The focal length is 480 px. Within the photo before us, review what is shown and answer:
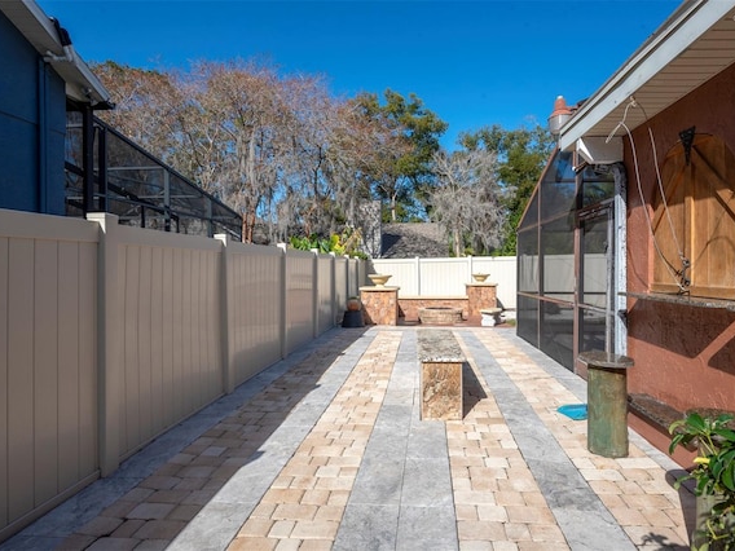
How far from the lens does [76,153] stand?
6941 millimetres

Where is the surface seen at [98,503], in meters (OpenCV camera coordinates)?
(-1.73, 1.47, 3.12)

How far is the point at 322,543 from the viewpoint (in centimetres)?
268

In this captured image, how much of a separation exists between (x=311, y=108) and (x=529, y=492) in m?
20.8

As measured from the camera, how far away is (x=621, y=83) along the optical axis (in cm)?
388

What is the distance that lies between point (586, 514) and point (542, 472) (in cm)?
64

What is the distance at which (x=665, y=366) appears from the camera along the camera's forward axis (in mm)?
4332

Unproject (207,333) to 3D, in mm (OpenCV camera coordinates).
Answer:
(-1765, 635, 5335)

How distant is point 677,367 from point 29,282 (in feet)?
15.8

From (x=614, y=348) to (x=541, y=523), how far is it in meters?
2.96

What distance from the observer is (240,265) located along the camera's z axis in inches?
246

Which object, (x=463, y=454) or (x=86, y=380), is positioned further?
(x=463, y=454)

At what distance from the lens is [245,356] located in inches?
256

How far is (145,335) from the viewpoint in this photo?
4.03 metres

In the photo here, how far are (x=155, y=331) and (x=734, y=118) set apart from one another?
468 cm

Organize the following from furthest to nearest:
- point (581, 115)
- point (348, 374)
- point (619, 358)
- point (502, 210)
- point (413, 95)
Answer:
point (413, 95) → point (502, 210) → point (348, 374) → point (581, 115) → point (619, 358)

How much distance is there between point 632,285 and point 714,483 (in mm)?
3461

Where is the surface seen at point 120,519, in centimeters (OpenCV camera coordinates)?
(-150, 148, 294)

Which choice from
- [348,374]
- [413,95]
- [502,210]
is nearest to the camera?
[348,374]

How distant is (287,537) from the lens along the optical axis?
274cm

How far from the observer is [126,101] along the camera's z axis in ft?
69.6

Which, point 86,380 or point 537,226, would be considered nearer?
point 86,380
